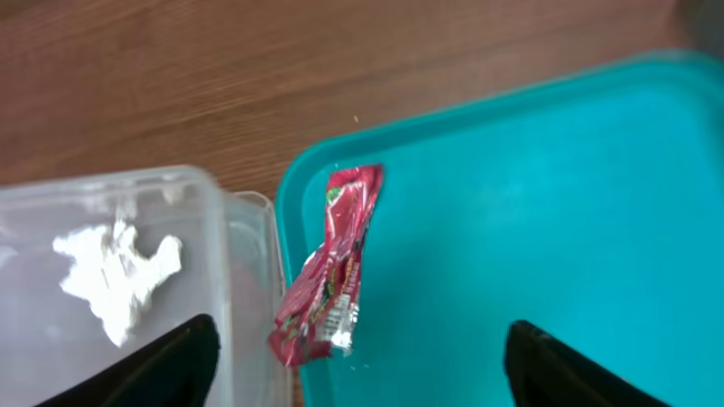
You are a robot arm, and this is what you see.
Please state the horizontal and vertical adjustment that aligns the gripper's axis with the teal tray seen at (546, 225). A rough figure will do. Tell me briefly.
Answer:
Go 5 inches to the right and 2 inches down.
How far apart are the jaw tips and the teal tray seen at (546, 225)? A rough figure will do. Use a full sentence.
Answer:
The separation between the fingertips and the teal tray seen at (546, 225) measures 8 inches.
